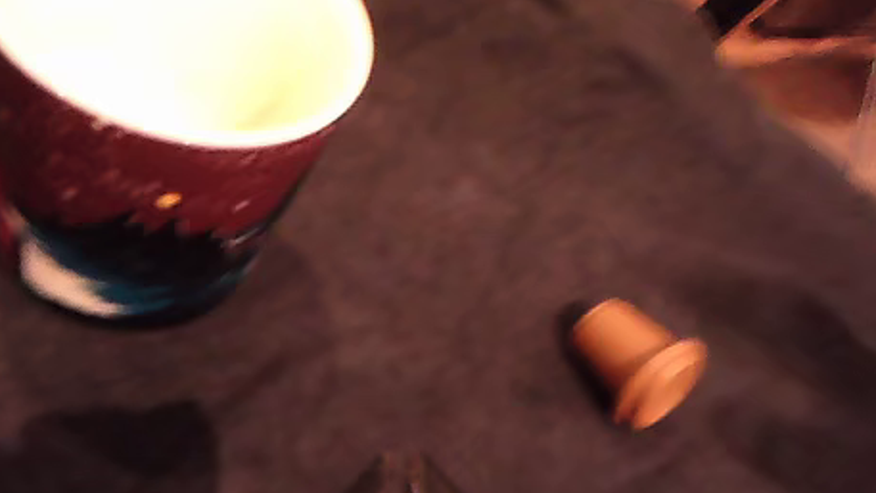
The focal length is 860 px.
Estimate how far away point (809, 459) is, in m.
0.28
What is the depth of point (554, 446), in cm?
24.5
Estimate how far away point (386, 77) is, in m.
0.31
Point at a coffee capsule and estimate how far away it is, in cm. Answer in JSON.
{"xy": [637, 361], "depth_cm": 24.8}
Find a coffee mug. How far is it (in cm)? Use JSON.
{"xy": [158, 71], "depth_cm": 22.2}
